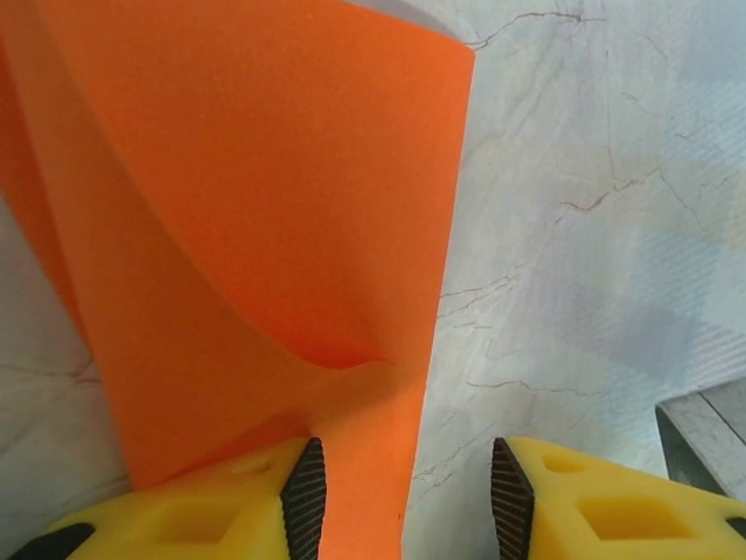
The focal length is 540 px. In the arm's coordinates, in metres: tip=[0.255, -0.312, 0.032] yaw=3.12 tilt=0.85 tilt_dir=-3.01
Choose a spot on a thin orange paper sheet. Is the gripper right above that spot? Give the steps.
Thin orange paper sheet: at (221, 146)
Where the gripper would land: (361, 437)
Gap right in the picture ≈ -0.021 m
Gap up in the picture ≈ 0.056 m
Picture right, in the arm's axes = (cos(yaw), sin(yaw)) = (cos(3.12), sin(3.12)) = (-1.000, 0.022)
Picture up, in the arm's axes = (-sin(yaw), cos(yaw)) = (-0.022, -1.000)
Move = gap right × picture right + gap up × picture up = -0.021 × (-1.000, 0.022) + 0.056 × (-0.022, -1.000) = (0.020, -0.056) m
New position = tip + move = (0.255, -0.312) + (0.020, -0.056) = (0.275, -0.368) m
Length of the move = √(0.020² + (-0.056)²) = 0.059 m
Lined up (within 0.02 m)? 0.059 ≥ 0.02, so no
